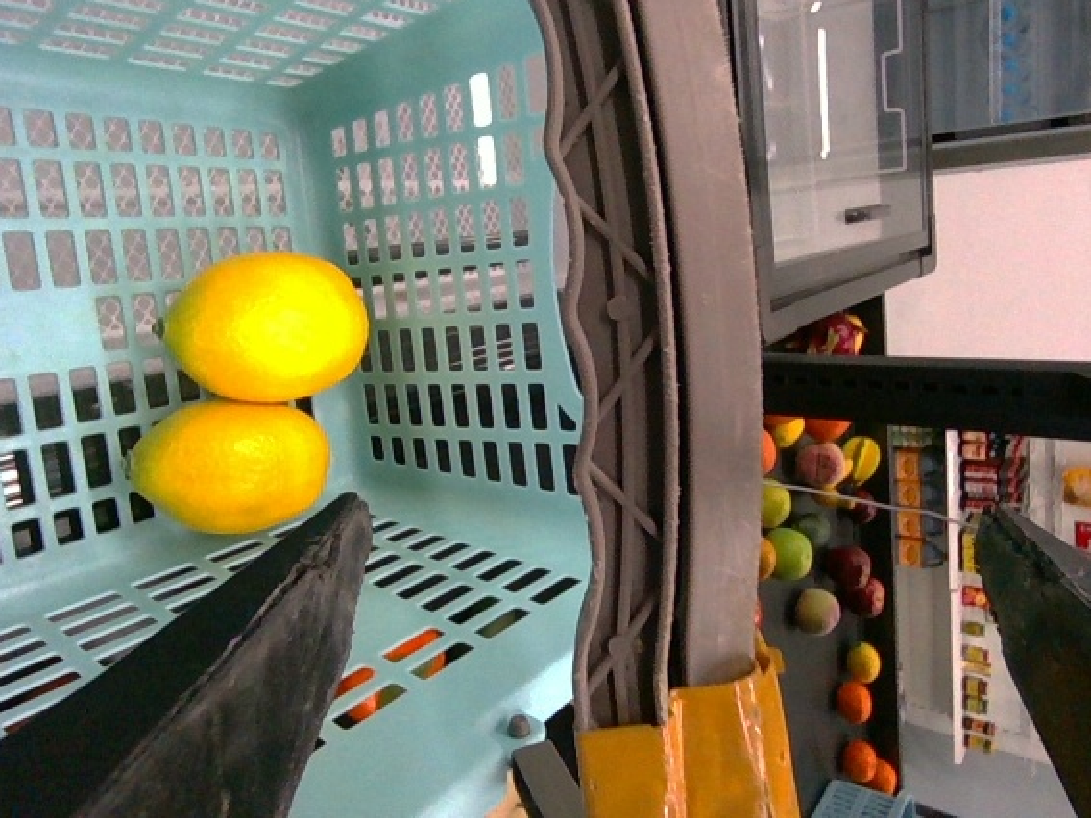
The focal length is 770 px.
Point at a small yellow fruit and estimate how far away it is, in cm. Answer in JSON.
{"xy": [229, 467], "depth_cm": 30.6}
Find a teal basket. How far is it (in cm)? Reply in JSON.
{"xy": [233, 73], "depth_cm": 34.1}
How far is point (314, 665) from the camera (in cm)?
8.8
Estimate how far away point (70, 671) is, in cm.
25.3
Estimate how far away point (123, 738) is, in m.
0.061
